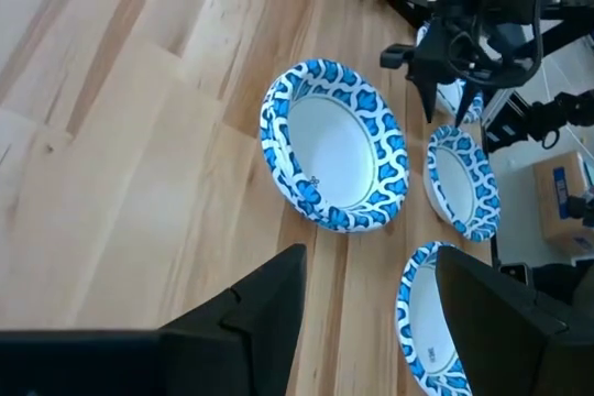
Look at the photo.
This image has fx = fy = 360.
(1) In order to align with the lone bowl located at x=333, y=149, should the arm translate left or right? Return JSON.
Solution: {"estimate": "left"}
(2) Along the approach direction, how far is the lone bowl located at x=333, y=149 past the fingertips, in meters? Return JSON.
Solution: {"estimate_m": 0.320}
